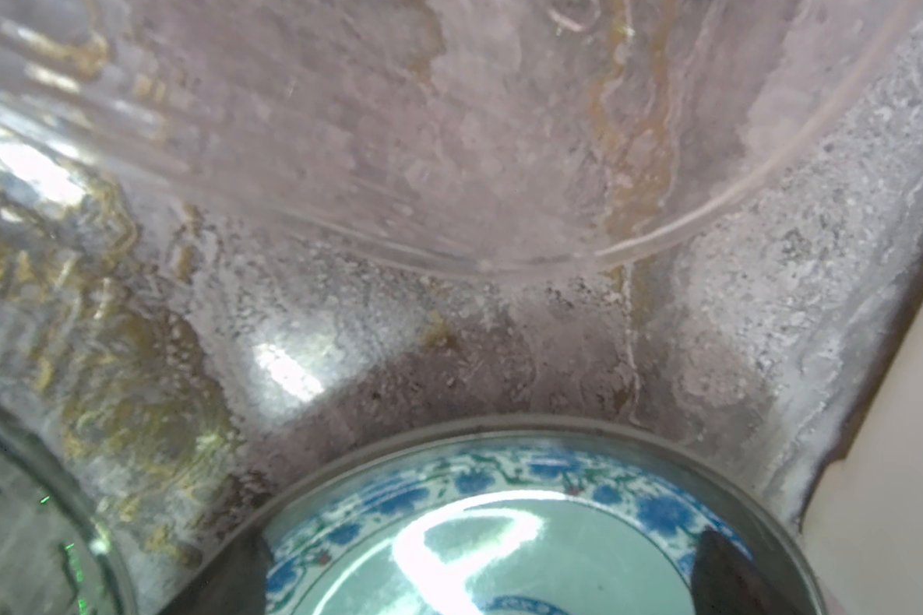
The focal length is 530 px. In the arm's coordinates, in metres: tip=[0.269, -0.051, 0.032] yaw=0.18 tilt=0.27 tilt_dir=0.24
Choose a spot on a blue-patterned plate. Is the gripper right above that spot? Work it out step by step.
Blue-patterned plate: pixel (477, 592)
Spot straight below the gripper: (453, 489)
Error right in the image ≈ 0.005 m
Error up in the image ≈ -0.028 m
Image right, in the arm's axes = (cos(yaw), sin(yaw)) = (cos(0.18), sin(0.18)) = (0.984, 0.179)
Image up, in the arm's axes = (-sin(yaw), cos(yaw)) = (-0.179, 0.984)
Move = error right * image right + error up * image up = 0.005 * (0.984, 0.179) + (-0.028) * (-0.179, 0.984) = (0.010, -0.027) m
New position = tip + move = (0.269, -0.051) + (0.010, -0.027) = (0.279, -0.078) m
Distance to move = sqrt(0.010^2 + (-0.027)^2) = 0.029 m
Lined up (within 0.02 m)? 0.029 >= 0.02, so no
